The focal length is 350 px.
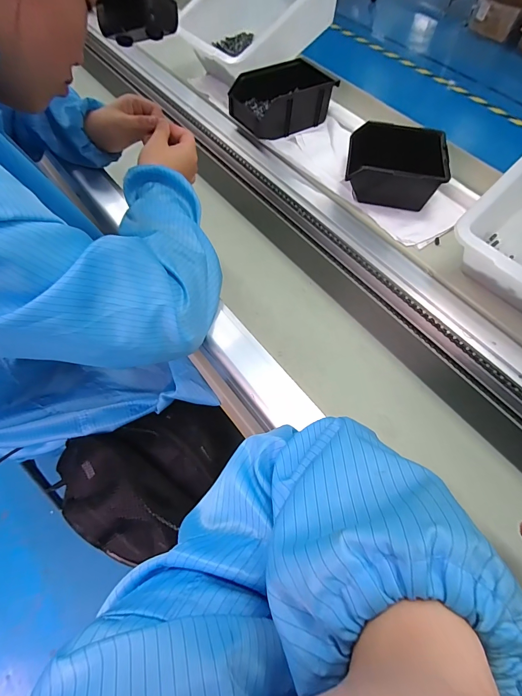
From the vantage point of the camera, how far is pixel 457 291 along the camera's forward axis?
0.448m

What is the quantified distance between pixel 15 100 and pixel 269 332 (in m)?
0.386

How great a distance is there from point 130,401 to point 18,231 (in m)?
0.354

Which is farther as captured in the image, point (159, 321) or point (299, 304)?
point (299, 304)

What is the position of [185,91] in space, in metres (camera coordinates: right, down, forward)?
(-0.145, -0.496, 0.673)

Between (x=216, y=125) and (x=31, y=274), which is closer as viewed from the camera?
(x=31, y=274)

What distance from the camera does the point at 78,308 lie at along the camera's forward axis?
271 millimetres

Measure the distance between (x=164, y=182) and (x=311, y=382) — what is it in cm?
32.3

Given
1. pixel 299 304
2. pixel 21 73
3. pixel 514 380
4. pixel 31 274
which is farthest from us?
pixel 299 304

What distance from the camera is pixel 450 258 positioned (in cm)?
47.1

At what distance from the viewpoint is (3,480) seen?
1.041 metres

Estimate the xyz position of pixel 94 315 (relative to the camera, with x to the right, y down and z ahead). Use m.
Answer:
(-0.135, -0.027, 0.282)

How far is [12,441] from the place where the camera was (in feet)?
1.720

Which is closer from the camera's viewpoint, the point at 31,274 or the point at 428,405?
the point at 31,274

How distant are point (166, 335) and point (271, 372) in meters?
0.121

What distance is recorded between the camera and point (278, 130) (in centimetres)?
57.8

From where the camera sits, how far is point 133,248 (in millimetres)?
301

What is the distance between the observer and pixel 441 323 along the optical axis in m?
0.432

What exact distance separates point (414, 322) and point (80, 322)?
39.4 cm

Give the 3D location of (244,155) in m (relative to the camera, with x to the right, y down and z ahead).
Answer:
(-0.027, -0.320, 0.579)

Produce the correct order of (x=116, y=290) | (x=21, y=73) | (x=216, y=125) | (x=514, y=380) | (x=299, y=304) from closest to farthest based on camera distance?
1. (x=116, y=290)
2. (x=21, y=73)
3. (x=514, y=380)
4. (x=299, y=304)
5. (x=216, y=125)

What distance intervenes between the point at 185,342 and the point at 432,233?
37.7 cm

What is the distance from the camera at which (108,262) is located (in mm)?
284
